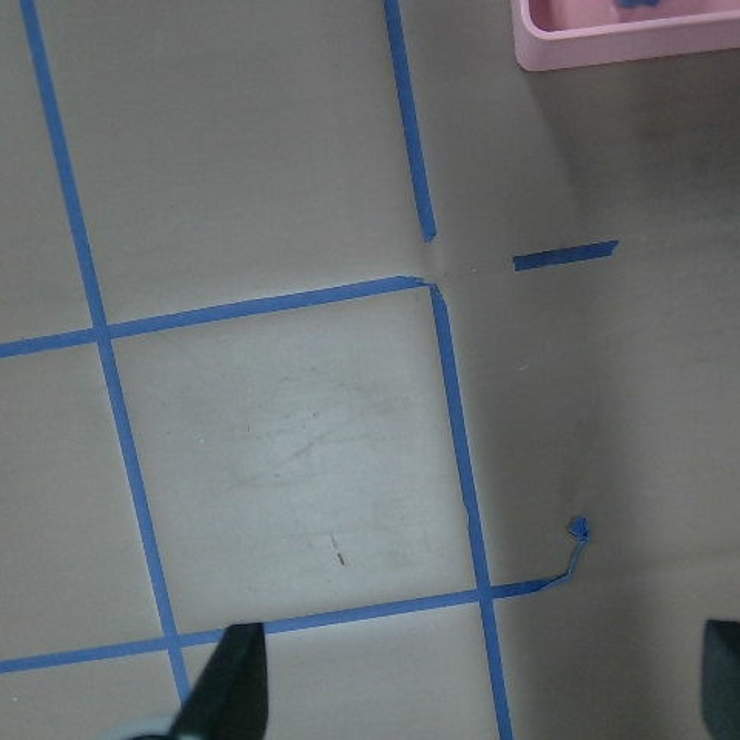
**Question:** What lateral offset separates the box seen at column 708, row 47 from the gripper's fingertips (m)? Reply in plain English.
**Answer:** To line the gripper up with the box seen at column 708, row 47, it needs to move 0.162 m to the right.

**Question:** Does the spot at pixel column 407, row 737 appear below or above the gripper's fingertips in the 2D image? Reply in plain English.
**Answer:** The spot at pixel column 407, row 737 appears below the gripper's fingertips in the 2D image.

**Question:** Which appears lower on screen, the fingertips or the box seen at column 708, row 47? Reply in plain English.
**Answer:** In the picture, the fingertips appear lower than the box seen at column 708, row 47.

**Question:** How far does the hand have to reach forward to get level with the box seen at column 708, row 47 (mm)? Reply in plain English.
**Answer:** Measured along the approach axis, the fingertips are short of the box seen at column 708, row 47 by 315 mm.

